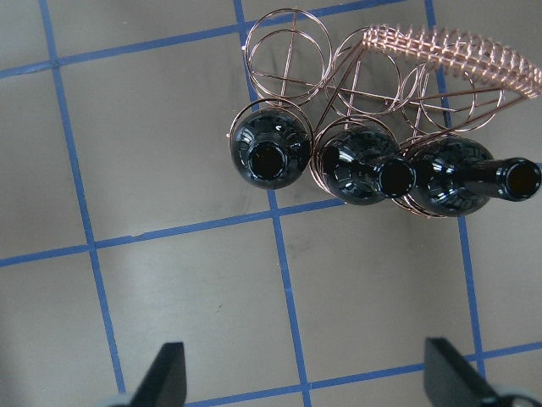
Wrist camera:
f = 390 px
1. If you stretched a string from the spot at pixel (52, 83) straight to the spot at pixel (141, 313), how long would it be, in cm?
31.9
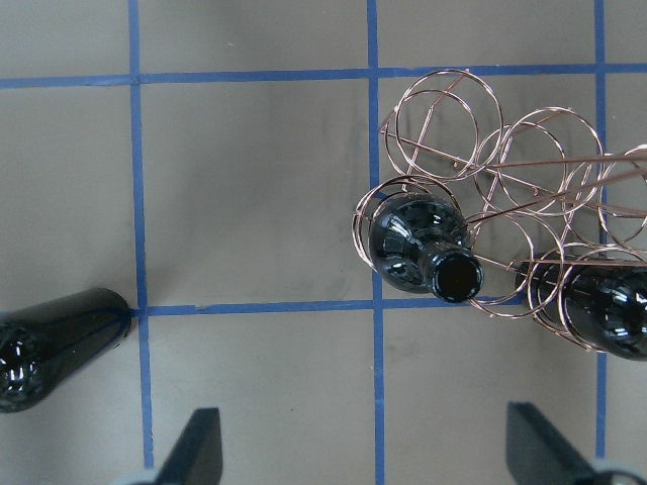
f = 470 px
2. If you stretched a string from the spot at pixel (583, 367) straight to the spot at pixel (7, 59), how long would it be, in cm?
67.8
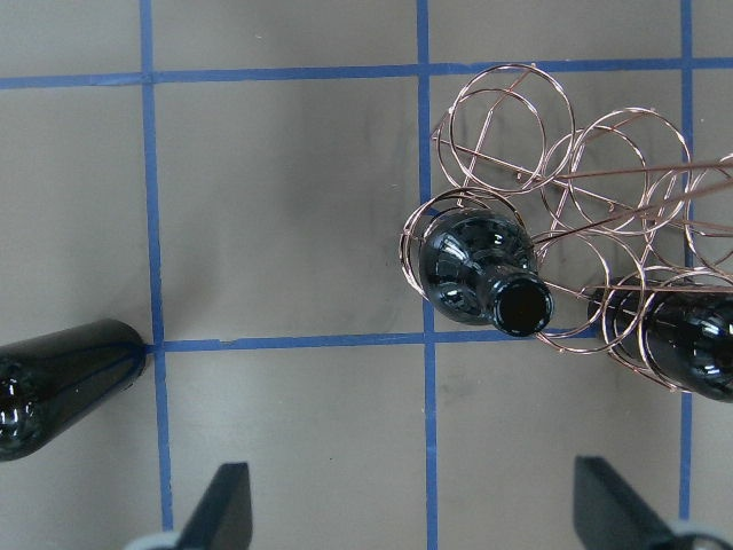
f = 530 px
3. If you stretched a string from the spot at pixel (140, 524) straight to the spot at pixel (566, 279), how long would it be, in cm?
45.2
